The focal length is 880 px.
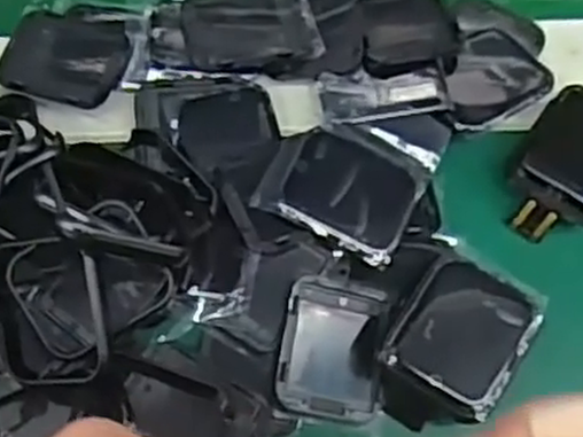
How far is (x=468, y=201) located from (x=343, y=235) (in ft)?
0.17

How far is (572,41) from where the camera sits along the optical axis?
12.57 inches

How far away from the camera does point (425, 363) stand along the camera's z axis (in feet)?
0.84

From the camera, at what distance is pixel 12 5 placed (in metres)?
0.31

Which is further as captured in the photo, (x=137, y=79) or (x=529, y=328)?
(x=137, y=79)

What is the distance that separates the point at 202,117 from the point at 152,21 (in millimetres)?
43

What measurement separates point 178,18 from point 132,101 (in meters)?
0.04

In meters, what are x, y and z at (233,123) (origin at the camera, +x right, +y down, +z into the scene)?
(-0.019, -0.031, 0.288)

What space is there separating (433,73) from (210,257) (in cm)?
9.6

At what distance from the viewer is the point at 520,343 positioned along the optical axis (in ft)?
0.86

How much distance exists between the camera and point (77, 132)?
0.28m

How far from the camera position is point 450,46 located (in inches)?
12.05

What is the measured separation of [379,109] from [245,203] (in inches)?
2.11

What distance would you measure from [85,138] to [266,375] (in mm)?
94

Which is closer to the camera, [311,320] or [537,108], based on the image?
[311,320]

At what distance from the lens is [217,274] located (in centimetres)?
26.3

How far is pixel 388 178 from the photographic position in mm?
278

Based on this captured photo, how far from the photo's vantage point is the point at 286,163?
0.895ft

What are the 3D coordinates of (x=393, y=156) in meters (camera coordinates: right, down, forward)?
(0.031, -0.019, 0.280)

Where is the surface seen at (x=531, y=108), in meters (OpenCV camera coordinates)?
(0.076, -0.035, 0.297)
